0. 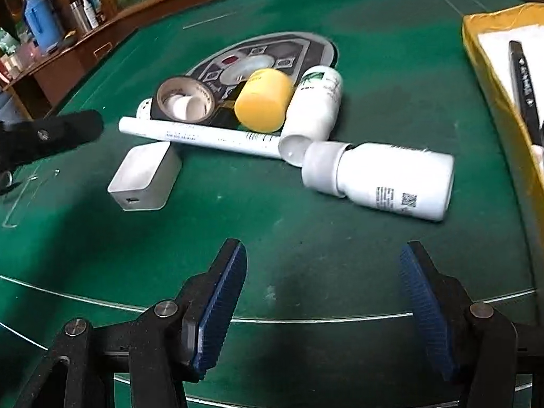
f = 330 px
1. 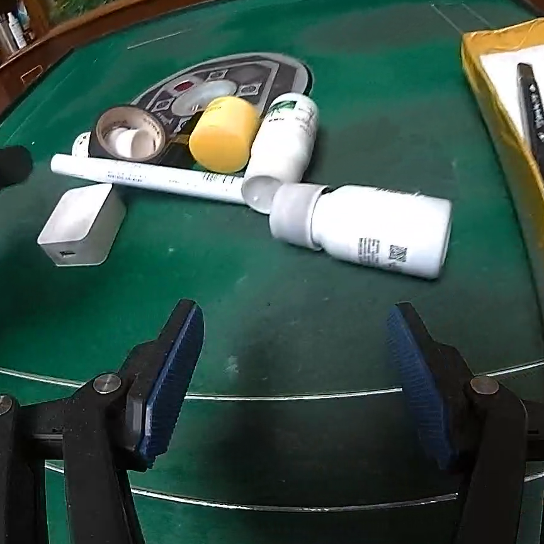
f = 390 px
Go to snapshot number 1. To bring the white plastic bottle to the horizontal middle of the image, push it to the left.
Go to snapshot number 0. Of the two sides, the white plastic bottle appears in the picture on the right.
